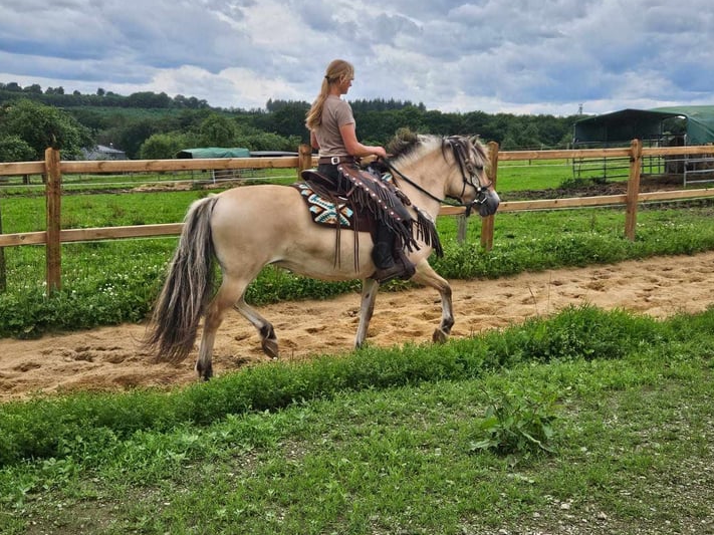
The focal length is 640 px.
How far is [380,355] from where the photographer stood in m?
5.30

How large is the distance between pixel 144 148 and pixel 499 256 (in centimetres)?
4788

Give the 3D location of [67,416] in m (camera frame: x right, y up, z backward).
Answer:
(-1.81, -0.93, -4.03)

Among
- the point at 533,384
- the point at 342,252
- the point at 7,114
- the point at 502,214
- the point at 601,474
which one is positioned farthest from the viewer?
the point at 7,114

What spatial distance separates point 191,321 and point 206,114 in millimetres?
58360

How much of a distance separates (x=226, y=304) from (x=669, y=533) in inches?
142

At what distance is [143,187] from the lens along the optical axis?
3096cm

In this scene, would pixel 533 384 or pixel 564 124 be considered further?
pixel 564 124

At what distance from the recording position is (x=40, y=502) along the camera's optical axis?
3.27m

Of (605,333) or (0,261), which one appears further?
(0,261)

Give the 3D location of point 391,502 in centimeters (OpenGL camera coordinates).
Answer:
(17, -117, -320)

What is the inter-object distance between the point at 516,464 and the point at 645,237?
29.6 feet

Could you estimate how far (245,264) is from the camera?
5.43 m

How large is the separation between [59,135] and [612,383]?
1861 inches

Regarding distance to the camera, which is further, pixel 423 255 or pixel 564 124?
pixel 564 124

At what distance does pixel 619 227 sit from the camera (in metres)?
12.6

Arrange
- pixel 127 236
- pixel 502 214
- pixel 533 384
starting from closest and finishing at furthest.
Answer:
1. pixel 533 384
2. pixel 127 236
3. pixel 502 214

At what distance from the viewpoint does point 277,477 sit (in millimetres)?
3470

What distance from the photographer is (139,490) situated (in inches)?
134

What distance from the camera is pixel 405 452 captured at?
3730 mm

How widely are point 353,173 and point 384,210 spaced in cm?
44

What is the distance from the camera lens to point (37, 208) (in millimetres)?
17737

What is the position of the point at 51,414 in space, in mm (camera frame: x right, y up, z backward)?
(-1915, -920, -4026)
